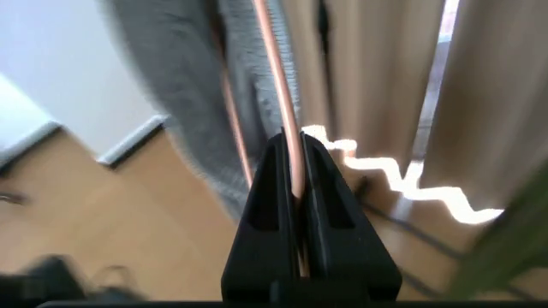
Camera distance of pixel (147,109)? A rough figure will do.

1.80 m

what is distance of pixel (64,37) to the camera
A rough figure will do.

1.35 m

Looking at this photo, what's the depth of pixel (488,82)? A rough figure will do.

0.65 m

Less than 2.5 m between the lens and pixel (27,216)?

yes

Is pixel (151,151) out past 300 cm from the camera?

no

